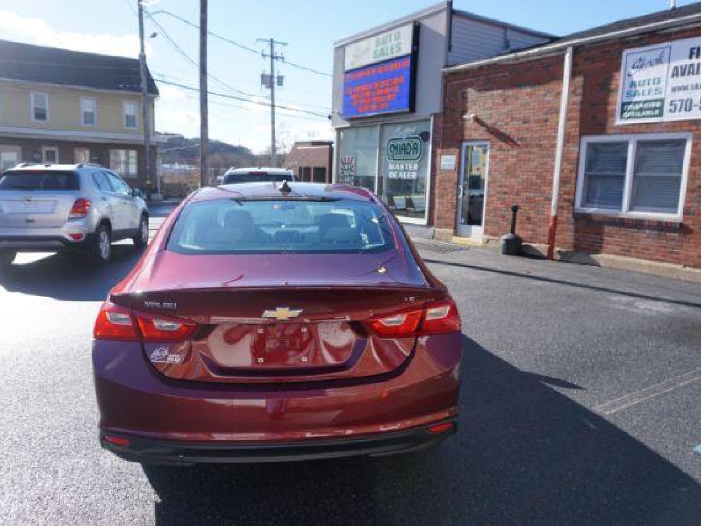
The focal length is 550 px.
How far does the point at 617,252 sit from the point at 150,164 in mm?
28667

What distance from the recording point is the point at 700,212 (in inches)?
341

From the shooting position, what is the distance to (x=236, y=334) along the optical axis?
2.41 m

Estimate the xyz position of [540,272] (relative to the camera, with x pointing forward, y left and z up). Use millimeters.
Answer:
(9449, -3256, -163)

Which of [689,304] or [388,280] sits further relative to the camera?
[689,304]

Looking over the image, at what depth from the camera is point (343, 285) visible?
2525 mm

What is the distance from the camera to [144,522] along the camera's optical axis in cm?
258

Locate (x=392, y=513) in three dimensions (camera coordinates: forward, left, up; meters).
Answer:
(2.68, -0.21, -1.22)

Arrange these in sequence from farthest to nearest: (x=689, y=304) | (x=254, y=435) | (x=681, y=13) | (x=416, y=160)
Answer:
(x=416, y=160)
(x=681, y=13)
(x=689, y=304)
(x=254, y=435)

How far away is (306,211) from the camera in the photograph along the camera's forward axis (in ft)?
11.9

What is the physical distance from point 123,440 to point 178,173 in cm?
5840

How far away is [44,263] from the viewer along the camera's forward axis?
32.1 feet

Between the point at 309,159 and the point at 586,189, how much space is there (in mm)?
17979

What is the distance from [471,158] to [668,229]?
4.79m

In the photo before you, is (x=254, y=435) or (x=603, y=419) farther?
(x=603, y=419)

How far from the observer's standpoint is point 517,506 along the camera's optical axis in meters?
2.75

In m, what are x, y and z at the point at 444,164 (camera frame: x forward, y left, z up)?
(13.28, -2.28, 2.38)

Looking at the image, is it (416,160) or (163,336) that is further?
(416,160)

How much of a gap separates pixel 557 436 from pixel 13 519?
10.0 ft

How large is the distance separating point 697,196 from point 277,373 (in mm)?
8670

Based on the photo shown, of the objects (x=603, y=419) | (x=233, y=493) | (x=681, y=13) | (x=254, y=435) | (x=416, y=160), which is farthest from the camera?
(x=416, y=160)

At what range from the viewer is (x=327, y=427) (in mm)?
2394

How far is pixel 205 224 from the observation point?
11.2 ft
